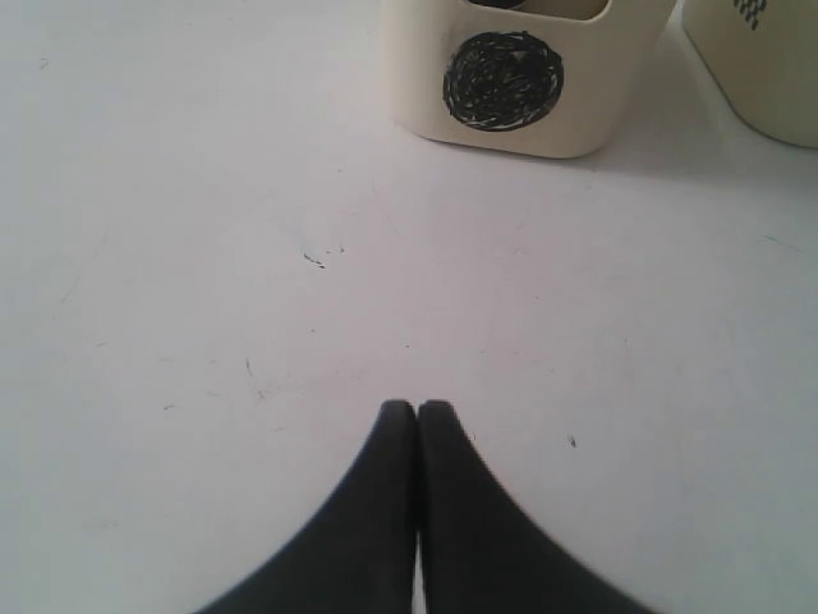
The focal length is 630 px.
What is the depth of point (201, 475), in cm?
20.5
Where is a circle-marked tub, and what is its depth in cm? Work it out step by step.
Location: (601, 104)
Edges: (387, 79), (633, 79)
Apparent span = 633 - 387 = 246 px
Physical span ≈ 11.0 cm
Distance = focal length * physical span / apparent span = 630 * 11.0 / 246 = 28.2 cm
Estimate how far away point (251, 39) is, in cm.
37.8
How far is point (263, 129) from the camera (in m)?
0.323
